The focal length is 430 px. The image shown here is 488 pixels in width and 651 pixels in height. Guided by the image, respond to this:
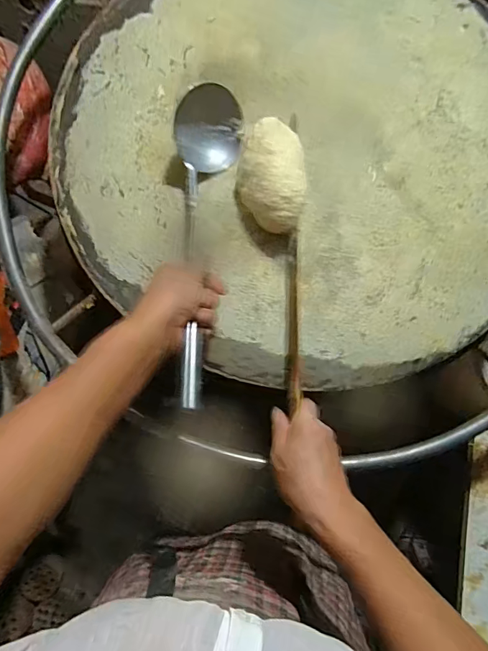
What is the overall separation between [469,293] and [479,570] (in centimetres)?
41.5

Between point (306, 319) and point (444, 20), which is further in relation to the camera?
point (444, 20)

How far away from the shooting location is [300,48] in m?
0.572

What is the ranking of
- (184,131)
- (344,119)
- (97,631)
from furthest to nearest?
(344,119) → (184,131) → (97,631)

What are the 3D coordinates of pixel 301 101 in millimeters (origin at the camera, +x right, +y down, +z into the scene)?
(73, -280, 553)

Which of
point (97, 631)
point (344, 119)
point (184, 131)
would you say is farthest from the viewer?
point (344, 119)

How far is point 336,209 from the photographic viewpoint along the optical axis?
527mm

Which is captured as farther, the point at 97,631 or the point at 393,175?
the point at 393,175

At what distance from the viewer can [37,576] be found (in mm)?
1106

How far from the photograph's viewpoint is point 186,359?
40.4 cm

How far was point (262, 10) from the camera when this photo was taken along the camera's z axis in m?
0.595

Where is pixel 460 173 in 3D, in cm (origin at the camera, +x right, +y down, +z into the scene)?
(27.4, -19.1, 54.6)

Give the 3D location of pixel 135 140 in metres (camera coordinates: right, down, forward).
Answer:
(-0.135, -0.229, 0.548)

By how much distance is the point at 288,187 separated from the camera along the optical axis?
0.469 meters

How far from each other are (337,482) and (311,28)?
56.4 cm

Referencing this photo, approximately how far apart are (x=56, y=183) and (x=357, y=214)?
1.217 ft

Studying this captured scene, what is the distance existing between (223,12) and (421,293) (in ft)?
1.502

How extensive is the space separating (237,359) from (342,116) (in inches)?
13.22

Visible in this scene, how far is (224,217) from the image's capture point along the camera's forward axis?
1.716 ft

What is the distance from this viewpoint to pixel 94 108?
0.563m

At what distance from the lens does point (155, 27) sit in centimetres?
59.1

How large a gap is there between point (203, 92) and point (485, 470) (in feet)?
2.132

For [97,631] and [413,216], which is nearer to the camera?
[97,631]
